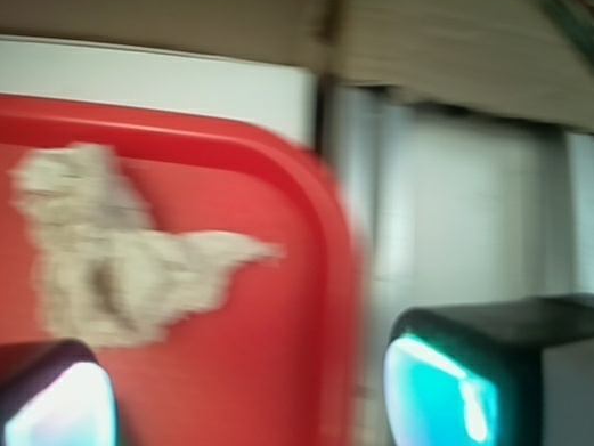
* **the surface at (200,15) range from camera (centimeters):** 15.8
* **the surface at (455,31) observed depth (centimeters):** 19.8
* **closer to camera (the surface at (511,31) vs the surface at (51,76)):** surface at (51,76)
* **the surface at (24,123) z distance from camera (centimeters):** 14.0
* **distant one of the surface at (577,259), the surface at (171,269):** surface at (577,259)
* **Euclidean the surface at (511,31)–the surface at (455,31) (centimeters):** 3.9
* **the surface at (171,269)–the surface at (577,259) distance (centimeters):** 19.7
